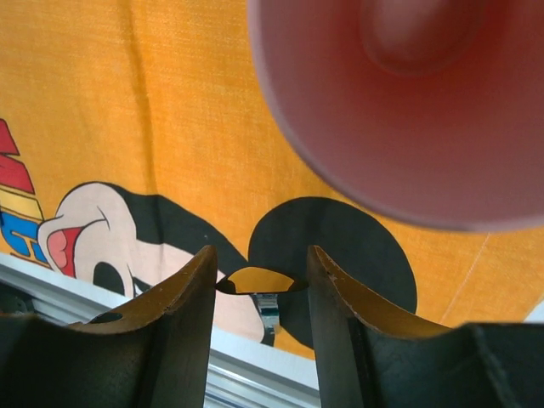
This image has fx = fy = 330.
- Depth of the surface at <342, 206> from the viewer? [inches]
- 8.8 in.
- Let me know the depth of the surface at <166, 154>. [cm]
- 24.5 cm.
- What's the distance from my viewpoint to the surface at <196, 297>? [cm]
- 9.8 cm.
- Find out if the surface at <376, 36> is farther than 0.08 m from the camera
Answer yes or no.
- Yes.
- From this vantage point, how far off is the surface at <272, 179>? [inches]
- 9.1 in.
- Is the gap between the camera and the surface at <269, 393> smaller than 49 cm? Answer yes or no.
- Yes.
